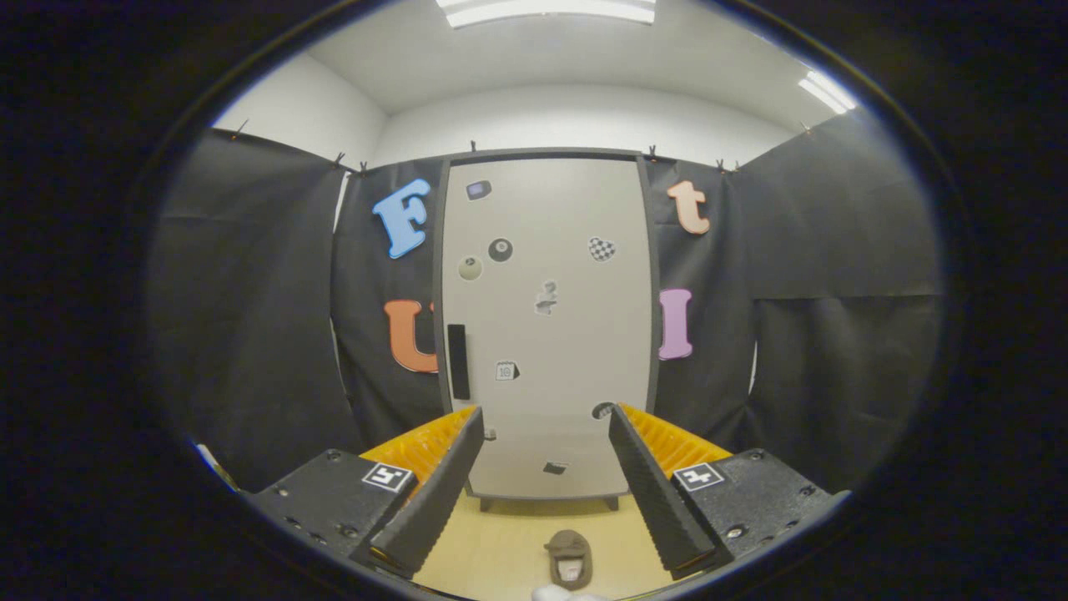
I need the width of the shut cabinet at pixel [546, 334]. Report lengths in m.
About 0.364 m.
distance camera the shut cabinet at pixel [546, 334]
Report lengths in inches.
Its depth is about 17.8 in.
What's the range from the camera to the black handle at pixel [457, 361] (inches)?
It's 17.4 in away.
